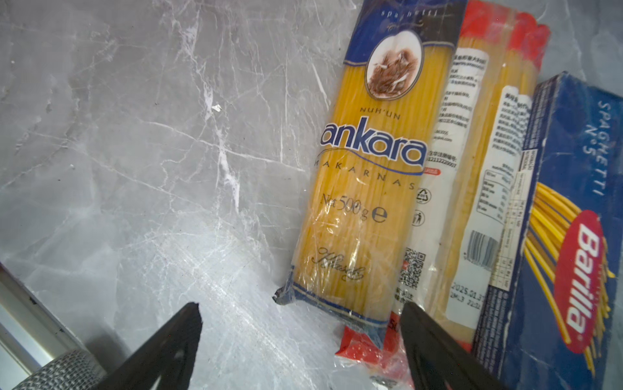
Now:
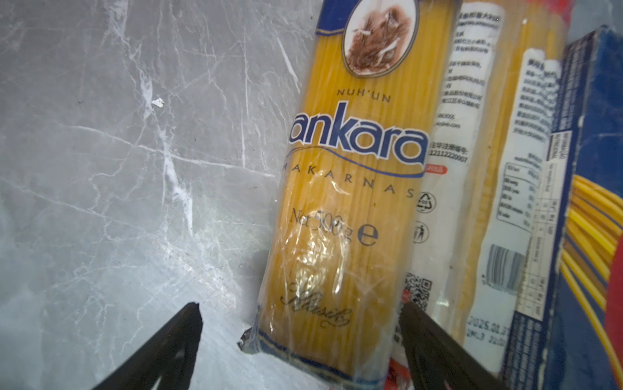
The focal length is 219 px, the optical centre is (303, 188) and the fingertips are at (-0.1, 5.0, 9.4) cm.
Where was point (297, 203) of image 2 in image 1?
[326, 189]
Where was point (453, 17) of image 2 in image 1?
[450, 59]
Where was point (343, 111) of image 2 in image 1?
[364, 123]
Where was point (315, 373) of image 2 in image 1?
[336, 313]
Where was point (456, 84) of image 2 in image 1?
[450, 108]
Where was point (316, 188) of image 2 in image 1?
[342, 179]
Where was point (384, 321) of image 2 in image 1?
[389, 278]
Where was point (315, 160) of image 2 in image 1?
[341, 159]
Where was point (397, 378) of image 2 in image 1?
[396, 326]
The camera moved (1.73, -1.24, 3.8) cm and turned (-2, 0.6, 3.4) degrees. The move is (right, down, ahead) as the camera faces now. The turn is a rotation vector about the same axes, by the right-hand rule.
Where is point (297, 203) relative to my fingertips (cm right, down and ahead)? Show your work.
Match in image 1: (326, 189)
Lens distortion: small
Without the rotation = (326, 189) rotated by (2, -0.6, -3.4) degrees = (323, 180)
Parallax in x = 323 - 297 = 26 px
Pixels from centre = 323 - 303 = 20 px
Depth = (focal length * move right - pixels from centre * move ahead) / parallax = (219 * 1.73 - 20 * 3.8) / 26 = (378.87 - 76) / 26 = 302.87 / 26 = 11.6 cm
Right of the camera = (x - centre x) * depth / focal length = (297 - 303) * 11.6 / 219 = -0.3 cm
Down from the camera = (y - centre y) * depth / focal length = (203 - 188) * 11.6 / 219 = 0.8 cm
From the fingertips = (right, down, depth) - fingertips = (-0.3, 0.8, 11.6) - (-0.1, 5.0, 9.4) = (-0.2, -4.2, 2.2) cm
Between the fingers? no
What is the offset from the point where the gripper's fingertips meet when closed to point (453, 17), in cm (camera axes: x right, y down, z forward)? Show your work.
Match in image 1: (450, 59)
Lens distortion: small
Without the rotation = (450, 59) rotated by (2, -0.6, -3.4) degrees = (442, 41)
Parallax in y = 41 - 17 = 24 px
Pixels from centre = 41 - 188 = -147 px
Depth = (focal length * move down - pixels from centre * move ahead) / parallax = (219 * (-1.24) - (-147) * 3.8) / 24 = (-271.56 - (-558.6)) / 24 = 287.04 / 24 = 12.0 cm
Right of the camera ~ 8.3 cm
Down from the camera ~ -8.8 cm
From the fingertips = (right, down, depth) - fingertips = (8.3, -8.8, 12.0) - (-0.1, 5.0, 9.4) = (8.4, -13.8, 2.6) cm
Between the fingers? no
